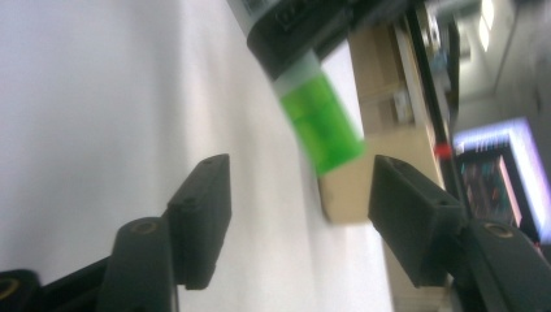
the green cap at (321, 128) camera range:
12.2 cm
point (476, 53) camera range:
313.5 cm
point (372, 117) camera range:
163.2 cm
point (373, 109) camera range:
163.3 cm
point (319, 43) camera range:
12.1 cm
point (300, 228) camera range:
24.8 cm
